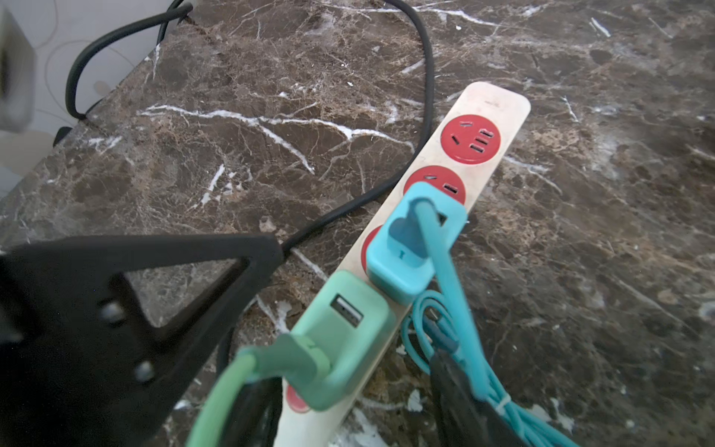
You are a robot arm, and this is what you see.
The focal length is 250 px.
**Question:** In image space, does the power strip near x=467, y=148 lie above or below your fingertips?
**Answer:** above

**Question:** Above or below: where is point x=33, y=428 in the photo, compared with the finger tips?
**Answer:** below

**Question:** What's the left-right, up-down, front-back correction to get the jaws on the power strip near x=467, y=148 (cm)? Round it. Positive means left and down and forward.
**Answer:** -7, -6, 10

